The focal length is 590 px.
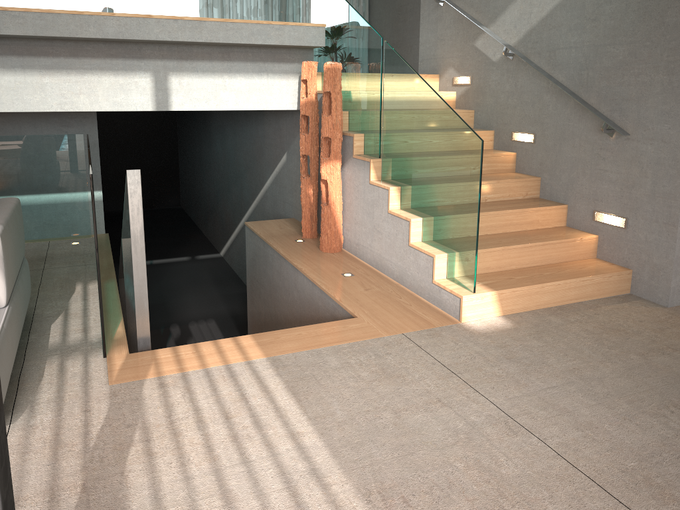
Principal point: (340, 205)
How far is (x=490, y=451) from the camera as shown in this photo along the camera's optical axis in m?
2.32

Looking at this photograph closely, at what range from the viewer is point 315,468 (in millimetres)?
2207

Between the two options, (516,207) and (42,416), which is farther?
(516,207)

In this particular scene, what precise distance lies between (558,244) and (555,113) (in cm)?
112

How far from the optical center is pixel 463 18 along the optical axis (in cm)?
571

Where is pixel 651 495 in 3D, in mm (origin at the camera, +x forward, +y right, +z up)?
(2075, 1100, -1023)

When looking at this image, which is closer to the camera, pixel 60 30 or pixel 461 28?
pixel 60 30

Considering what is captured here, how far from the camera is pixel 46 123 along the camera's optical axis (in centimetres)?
628

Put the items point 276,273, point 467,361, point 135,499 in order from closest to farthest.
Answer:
point 135,499 < point 467,361 < point 276,273

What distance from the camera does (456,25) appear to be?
5.82m

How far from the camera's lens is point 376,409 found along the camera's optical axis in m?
2.62

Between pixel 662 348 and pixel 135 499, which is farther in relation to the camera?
pixel 662 348

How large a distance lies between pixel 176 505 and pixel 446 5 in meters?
5.26

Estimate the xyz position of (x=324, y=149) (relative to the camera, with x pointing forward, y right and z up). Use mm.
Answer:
(5014, -133, 479)

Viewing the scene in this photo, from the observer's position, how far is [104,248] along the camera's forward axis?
5.19 meters

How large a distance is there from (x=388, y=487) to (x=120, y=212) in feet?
42.3

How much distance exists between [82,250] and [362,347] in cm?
307

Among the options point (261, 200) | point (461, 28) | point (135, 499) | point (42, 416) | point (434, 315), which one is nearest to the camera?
point (135, 499)

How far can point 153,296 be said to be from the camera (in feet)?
27.2

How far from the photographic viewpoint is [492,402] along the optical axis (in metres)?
2.68

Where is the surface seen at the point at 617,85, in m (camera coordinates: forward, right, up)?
(4.12, 1.95, 0.84)

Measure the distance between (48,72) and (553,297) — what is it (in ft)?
13.8

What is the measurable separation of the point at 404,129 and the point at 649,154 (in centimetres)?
165
